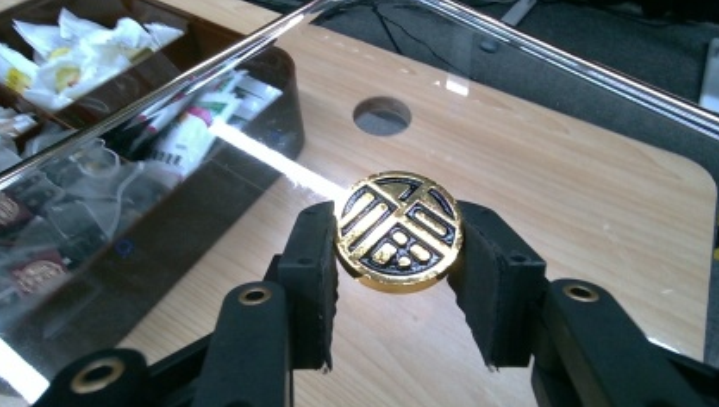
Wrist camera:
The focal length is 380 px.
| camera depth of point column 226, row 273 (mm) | 237 |
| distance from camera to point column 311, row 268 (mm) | 71 |
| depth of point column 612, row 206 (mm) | 266 |
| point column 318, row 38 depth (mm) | 387 |
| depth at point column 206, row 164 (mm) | 209 |
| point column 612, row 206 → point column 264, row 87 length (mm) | 269 |
